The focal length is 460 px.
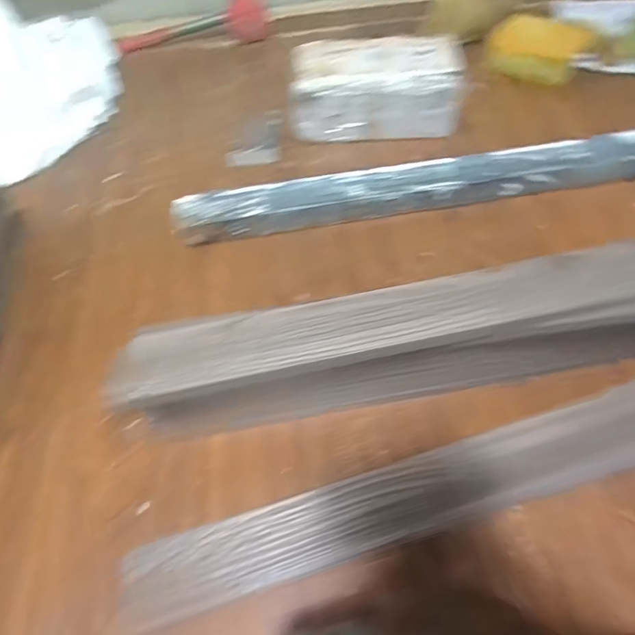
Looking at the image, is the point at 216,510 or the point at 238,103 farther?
the point at 238,103

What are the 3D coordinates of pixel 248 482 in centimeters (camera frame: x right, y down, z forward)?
(-6.3, 14.9, 41.9)

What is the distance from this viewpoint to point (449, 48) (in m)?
0.643

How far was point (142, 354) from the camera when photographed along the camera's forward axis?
0.326 metres

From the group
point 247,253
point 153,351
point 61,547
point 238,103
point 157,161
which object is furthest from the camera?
point 238,103

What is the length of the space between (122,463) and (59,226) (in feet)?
1.188

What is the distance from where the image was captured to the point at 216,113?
2.622ft

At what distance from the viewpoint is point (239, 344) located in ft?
1.086

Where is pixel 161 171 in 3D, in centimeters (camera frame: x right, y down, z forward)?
(-23.4, -21.9, 69.4)

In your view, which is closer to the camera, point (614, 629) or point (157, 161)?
point (614, 629)

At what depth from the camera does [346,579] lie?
370 millimetres

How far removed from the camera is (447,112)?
65.0 centimetres

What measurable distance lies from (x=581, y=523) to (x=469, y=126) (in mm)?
586

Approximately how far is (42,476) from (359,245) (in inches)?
16.01

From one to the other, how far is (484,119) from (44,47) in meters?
0.751

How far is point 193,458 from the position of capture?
43.0 cm

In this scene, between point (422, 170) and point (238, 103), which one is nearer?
point (422, 170)

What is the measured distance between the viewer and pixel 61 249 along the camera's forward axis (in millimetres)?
598

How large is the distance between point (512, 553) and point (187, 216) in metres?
0.488

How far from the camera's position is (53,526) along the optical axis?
40.0 cm

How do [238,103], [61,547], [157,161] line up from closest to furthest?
[61,547] → [157,161] → [238,103]

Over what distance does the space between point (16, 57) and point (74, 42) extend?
179 mm

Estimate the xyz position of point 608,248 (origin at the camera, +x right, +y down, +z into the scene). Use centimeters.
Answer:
(22.9, -5.4, 36.4)
